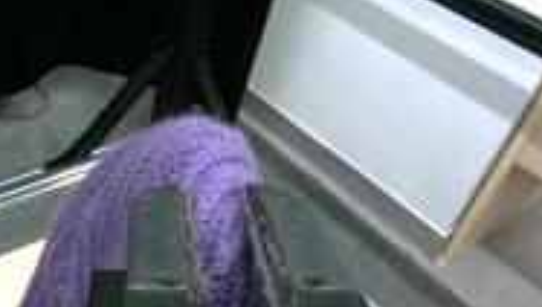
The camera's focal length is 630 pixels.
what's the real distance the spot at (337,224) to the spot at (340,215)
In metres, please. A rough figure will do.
~0.04 metres.
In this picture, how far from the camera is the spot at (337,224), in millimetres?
~1639 millimetres.
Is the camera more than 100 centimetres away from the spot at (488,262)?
Yes.
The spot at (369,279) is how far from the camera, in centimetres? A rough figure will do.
~151 centimetres.
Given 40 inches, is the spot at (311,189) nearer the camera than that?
No.
